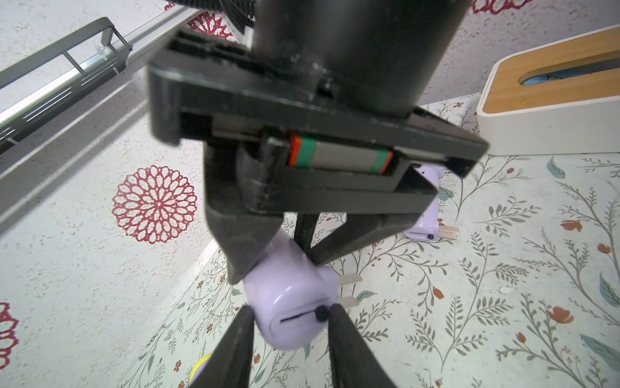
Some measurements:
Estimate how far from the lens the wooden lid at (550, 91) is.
Around 230 mm
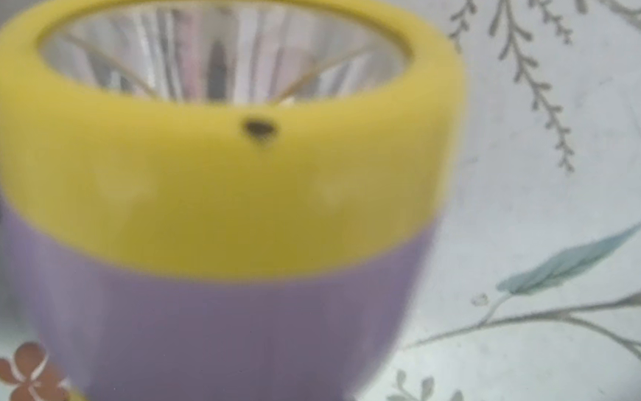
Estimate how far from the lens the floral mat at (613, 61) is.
Around 90 mm
